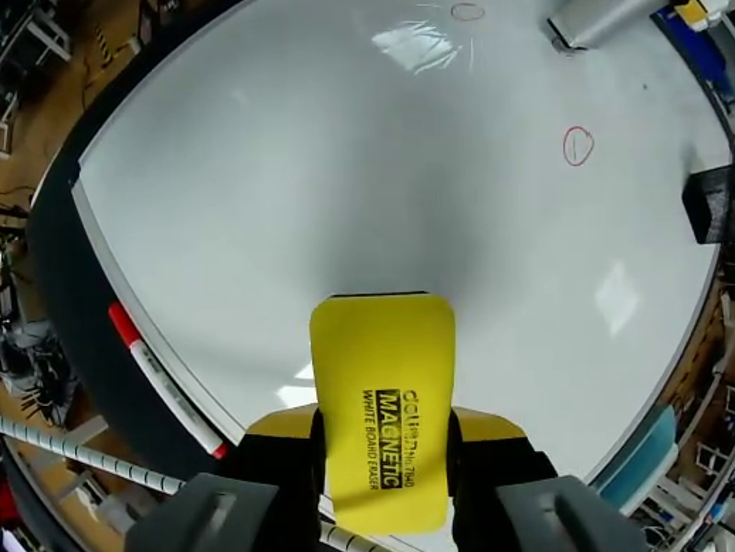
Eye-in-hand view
What distance is the point at <334, 311> from the camera at? No need to be exact.
Answer: 9 centimeters
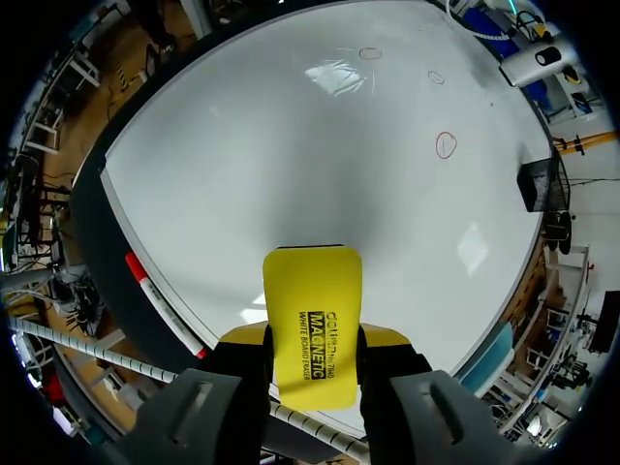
What distance is the point at <225, 137> from the camera at? No need to be exact.
Answer: 17 centimeters
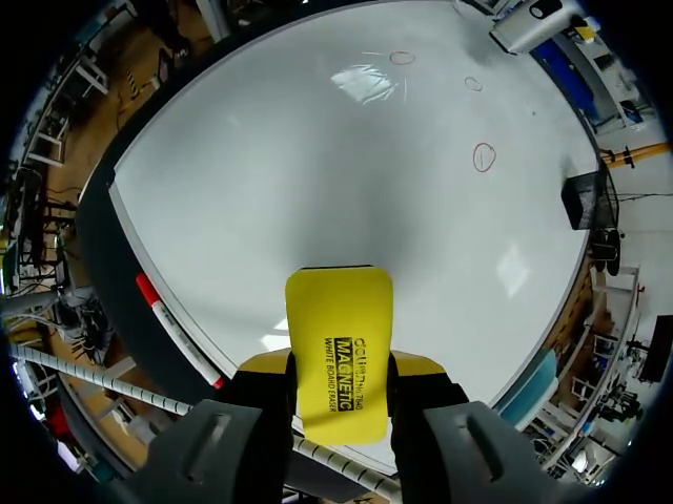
What distance is the point at <408, 174> from the camera at? No need to be exact.
Answer: 19 centimeters
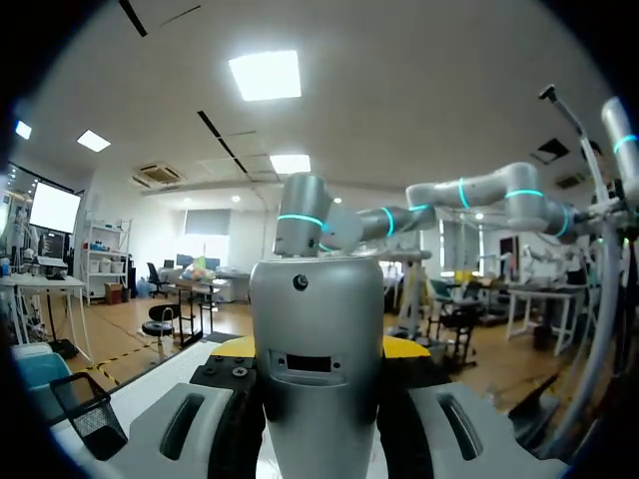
What distance is the point at <239, 294> from the camera at? No need to be exact.
Answer: 495 centimeters
